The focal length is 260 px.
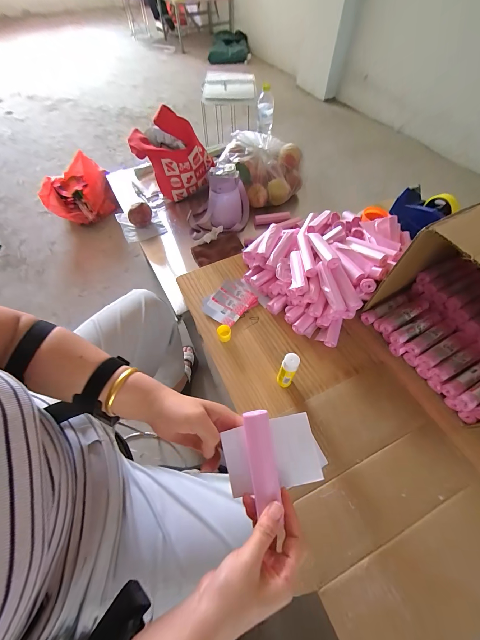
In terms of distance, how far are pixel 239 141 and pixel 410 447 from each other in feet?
3.37

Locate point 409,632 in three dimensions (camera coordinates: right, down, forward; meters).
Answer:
(0.225, 0.414, 0.346)

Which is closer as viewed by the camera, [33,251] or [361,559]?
[361,559]

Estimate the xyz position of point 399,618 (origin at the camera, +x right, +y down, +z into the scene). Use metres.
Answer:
(0.215, 0.404, 0.354)

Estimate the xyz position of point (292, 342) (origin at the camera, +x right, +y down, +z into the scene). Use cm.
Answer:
(12.0, 5.1, 59.4)

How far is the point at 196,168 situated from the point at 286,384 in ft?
2.57

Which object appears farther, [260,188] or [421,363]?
[260,188]

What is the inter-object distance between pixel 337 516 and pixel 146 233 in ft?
3.03

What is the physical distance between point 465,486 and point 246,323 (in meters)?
0.49

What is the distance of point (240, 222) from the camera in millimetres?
888

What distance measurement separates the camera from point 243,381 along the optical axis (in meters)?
0.57

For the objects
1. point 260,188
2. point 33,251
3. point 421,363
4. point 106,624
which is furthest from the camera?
point 33,251

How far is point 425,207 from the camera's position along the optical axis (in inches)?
28.15

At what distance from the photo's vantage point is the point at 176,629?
0.24 meters

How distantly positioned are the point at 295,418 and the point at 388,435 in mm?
280

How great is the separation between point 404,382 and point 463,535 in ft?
0.82

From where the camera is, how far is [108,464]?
39.6cm

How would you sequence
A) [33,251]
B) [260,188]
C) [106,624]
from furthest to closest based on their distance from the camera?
[33,251]
[260,188]
[106,624]

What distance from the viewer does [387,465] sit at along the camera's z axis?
1.500 ft

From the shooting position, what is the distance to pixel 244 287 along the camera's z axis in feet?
2.21

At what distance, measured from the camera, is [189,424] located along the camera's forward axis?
0.990 feet

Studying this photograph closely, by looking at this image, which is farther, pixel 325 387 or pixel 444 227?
pixel 325 387

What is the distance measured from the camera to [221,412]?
1.088ft
